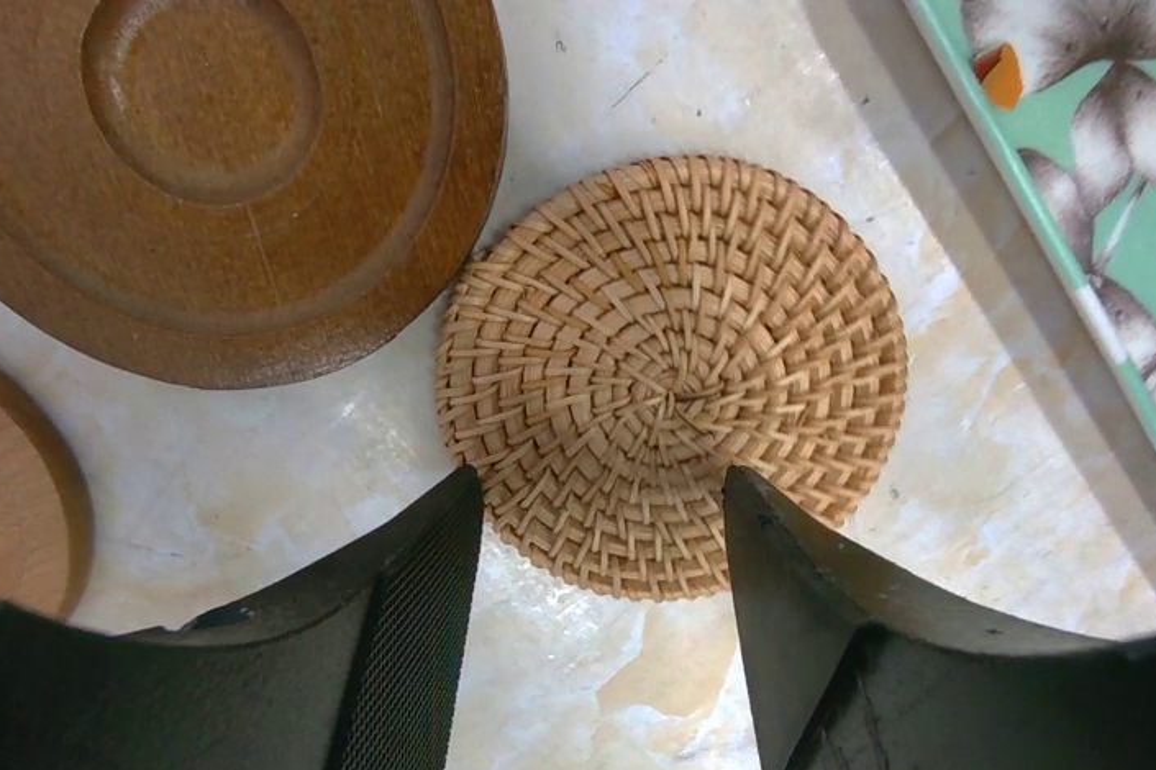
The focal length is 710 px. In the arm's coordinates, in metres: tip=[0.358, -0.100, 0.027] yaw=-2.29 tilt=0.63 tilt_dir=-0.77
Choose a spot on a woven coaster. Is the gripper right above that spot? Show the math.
Woven coaster: at (674, 331)
Where the gripper would land: (601, 478)
Gap right in the image: about 0.015 m
Gap up in the image: about 0.032 m
Image right, in the arm's axes = (cos(yaw), sin(yaw)) = (cos(-2.29), sin(-2.29)) = (-0.659, -0.752)
Image up, in the arm's axes = (-sin(yaw), cos(yaw)) = (0.752, -0.659)
Move = gap right * image right + gap up * image up = 0.015 * (-0.659, -0.752) + 0.032 * (0.752, -0.659) = (0.014, -0.032) m
Target = tip + move = (0.358, -0.100) + (0.014, -0.032) = (0.372, -0.132) m
Distance to move = sqrt(0.014^2 + (-0.032)^2) = 0.035 m
Lined up (within 0.02 m)? 0.035 >= 0.02, so no
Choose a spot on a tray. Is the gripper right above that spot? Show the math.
Tray: at (1133, 146)
Where the gripper would land: (601, 478)
Gap right in the image: about 0.110 m
Gap up in the image: about 0.070 m
Image right, in the arm's axes = (cos(yaw), sin(yaw)) = (cos(-2.29), sin(-2.29)) = (-0.659, -0.752)
Image up, in the arm's axes = (-sin(yaw), cos(yaw)) = (0.752, -0.659)
Move = gap right * image right + gap up * image up = 0.110 * (-0.659, -0.752) + 0.070 * (0.752, -0.659) = (-0.020, -0.129) m
Target = tip + move = (0.358, -0.100) + (-0.020, -0.129) = (0.338, -0.229) m
Distance to move = sqrt((-0.020)^2 + (-0.129)^2) = 0.131 m
Lined up (within 0.02 m)? 0.131 >= 0.02, so no
